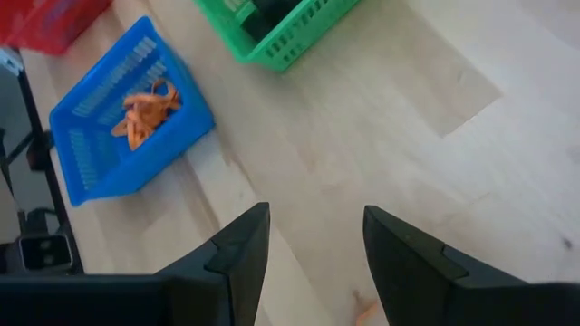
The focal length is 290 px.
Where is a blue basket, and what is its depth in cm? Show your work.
Position in the image: (83, 140)
Opposite edges: (82, 78), (160, 171)
Apparent span = √((160 − 82)² + (171 − 78)²) = 121 px
Real span ≈ 11.6 cm
Distance = focal length × real span ÷ apparent span = 290 × 11.6 ÷ 121 = 27.8 cm
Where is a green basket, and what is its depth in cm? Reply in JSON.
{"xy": [317, 14], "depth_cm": 21.7}
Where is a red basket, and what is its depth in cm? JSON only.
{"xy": [43, 23], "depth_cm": 35.8}
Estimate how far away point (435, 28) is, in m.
0.22
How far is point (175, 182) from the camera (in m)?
0.29
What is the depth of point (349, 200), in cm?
22.4
